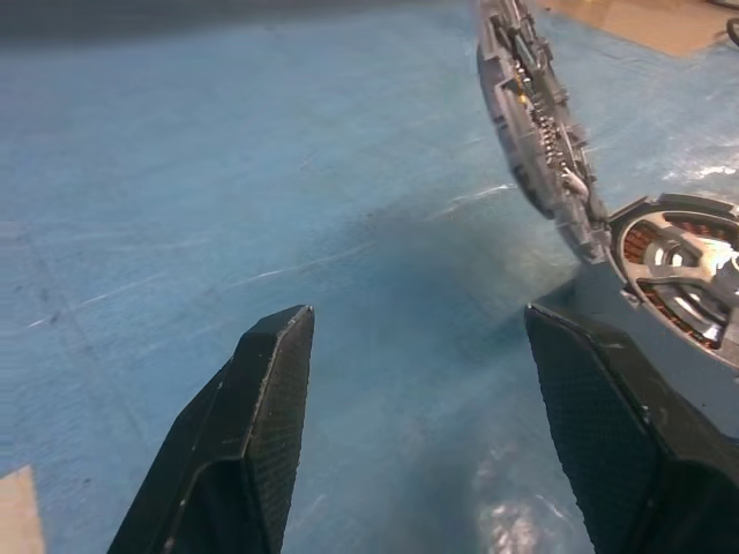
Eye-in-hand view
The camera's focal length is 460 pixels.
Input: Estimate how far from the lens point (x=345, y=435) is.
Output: I'd estimate 12.6 cm.
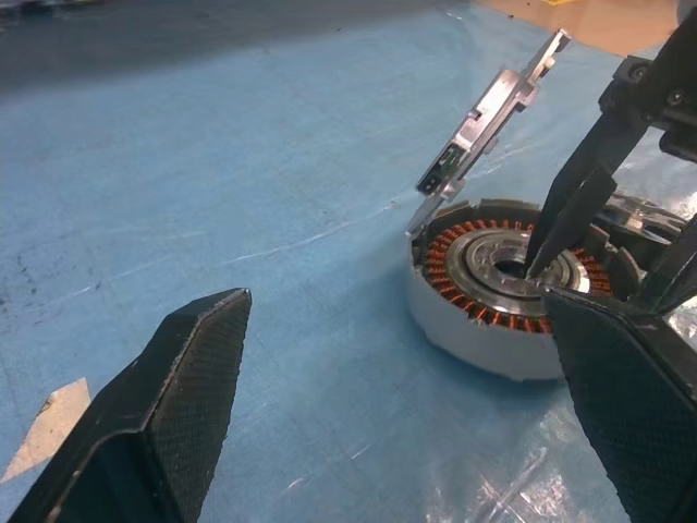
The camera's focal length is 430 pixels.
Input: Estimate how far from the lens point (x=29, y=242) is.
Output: I'd estimate 21.9 cm.
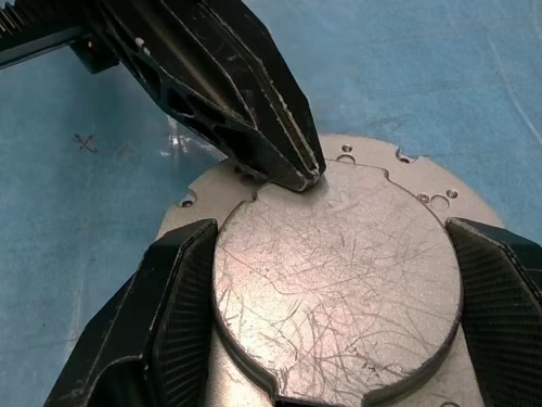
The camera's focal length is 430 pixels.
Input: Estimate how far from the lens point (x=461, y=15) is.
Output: I'd estimate 21.7 cm.
